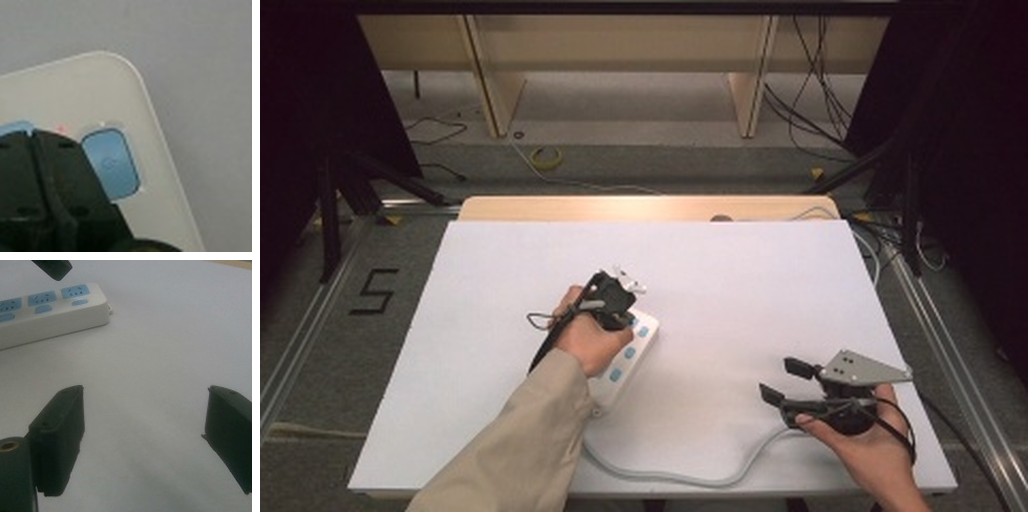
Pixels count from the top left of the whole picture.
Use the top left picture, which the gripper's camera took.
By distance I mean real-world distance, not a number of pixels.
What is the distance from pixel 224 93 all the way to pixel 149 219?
6.3 cm

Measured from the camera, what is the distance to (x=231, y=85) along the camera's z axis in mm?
183

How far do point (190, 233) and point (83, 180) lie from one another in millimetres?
53

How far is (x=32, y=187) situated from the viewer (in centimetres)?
8.5

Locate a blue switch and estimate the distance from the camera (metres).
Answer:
(110, 166), 0.137 metres

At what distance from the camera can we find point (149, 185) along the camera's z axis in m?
0.137

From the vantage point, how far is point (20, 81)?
0.143m

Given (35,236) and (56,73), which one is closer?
(35,236)

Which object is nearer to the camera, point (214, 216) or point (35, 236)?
point (35, 236)

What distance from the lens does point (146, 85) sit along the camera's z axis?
179mm

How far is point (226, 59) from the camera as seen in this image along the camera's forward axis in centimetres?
18.6

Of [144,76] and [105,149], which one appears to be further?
[144,76]

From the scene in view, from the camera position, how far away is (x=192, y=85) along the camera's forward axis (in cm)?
18.1

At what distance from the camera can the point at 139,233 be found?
0.132 meters

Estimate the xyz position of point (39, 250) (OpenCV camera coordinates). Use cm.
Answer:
(-1.2, 1.8, 7.6)

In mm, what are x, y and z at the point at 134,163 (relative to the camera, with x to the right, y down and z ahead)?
(2, 10, 139)

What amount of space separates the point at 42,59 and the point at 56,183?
0.097m
